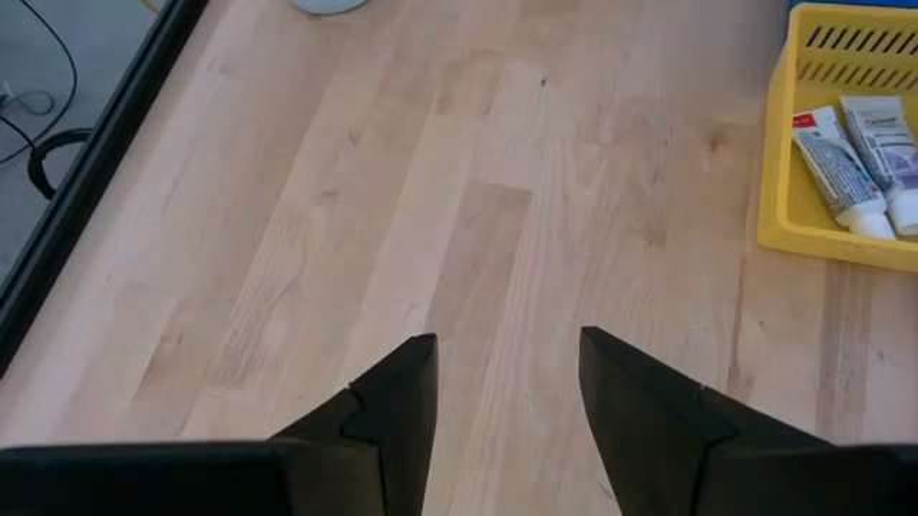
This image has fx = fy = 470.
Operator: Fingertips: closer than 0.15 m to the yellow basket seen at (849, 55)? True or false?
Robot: False.
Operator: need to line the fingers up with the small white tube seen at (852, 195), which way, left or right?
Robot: right
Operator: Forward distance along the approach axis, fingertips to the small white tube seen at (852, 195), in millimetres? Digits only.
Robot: 172
